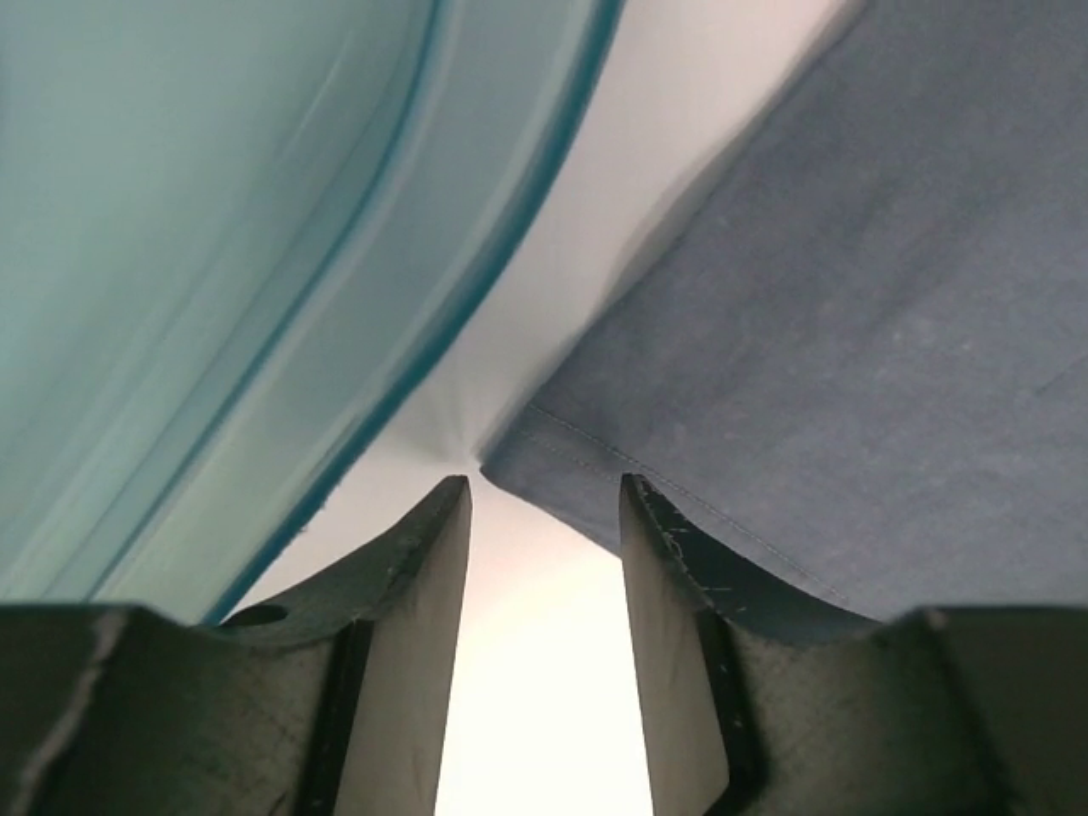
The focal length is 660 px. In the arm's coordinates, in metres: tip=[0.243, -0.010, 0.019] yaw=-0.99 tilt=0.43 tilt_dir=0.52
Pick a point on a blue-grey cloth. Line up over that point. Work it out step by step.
Blue-grey cloth: pixel (844, 369)
Where the gripper would land: (539, 486)
Error right in the picture ~ 0.065 m
Error up in the picture ~ 0.027 m
Picture right, in the arm's axes = (cos(yaw), sin(yaw)) = (cos(-0.99), sin(-0.99)) = (0.549, -0.836)
Picture up, in the arm's axes = (-sin(yaw), cos(yaw)) = (0.836, 0.549)
Move = error right * picture right + error up * picture up = 0.065 * (0.549, -0.836) + 0.027 * (0.836, 0.549) = (0.058, -0.040) m
New position = tip + move = (0.243, -0.010) + (0.058, -0.040) = (0.301, -0.050) m
Length of the move = sqrt(0.058**2 + (-0.040)**2) = 0.070 m
Lined up before moving (within 0.02 m)? 0.070 >= 0.02, so no
